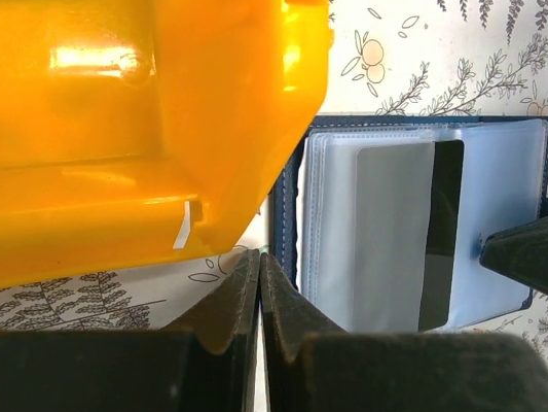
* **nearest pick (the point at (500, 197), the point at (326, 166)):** the point at (326, 166)
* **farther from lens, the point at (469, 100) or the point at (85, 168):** the point at (469, 100)
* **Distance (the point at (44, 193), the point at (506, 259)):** 0.178 metres
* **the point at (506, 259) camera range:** 0.176 metres
